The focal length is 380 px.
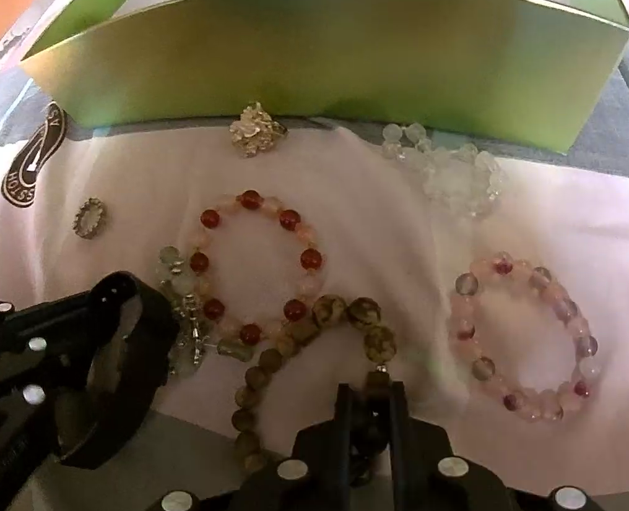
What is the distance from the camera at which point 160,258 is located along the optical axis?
0.511 ft

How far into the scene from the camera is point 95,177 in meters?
0.188

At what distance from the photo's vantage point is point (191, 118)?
18.4 cm

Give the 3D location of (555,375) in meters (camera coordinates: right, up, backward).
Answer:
(0.081, -0.039, -0.105)

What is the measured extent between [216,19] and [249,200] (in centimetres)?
7.4

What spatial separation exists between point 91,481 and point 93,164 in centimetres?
16.7

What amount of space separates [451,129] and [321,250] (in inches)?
2.91

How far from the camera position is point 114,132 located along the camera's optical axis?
7.82 inches

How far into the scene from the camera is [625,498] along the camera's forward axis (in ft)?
0.262

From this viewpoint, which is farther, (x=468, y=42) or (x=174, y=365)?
(x=174, y=365)

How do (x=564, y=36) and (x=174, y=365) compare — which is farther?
(x=174, y=365)

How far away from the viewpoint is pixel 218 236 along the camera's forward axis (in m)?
0.153

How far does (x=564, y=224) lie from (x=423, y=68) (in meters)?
0.080

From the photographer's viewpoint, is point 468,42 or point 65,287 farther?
point 65,287

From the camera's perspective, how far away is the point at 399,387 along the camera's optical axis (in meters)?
0.103

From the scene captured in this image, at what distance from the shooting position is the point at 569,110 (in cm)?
11.1

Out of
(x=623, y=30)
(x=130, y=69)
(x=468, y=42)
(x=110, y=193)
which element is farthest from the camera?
(x=110, y=193)

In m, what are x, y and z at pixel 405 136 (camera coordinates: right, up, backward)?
(0.037, 0.051, -0.151)

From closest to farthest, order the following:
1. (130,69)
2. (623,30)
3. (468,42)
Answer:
(623,30) < (468,42) < (130,69)

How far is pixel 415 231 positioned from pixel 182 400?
4.24 inches

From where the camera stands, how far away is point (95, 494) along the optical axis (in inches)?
4.88

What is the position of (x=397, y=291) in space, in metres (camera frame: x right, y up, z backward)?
(0.028, -0.012, -0.129)

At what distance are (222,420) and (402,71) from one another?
0.460 ft
